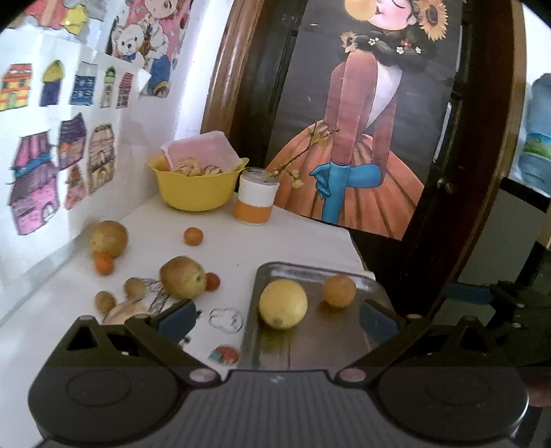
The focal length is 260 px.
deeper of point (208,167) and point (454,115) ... Point (454,115).
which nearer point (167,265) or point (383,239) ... Point (167,265).
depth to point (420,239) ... 927 mm.
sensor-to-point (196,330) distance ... 257 mm.
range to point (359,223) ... 913 mm.
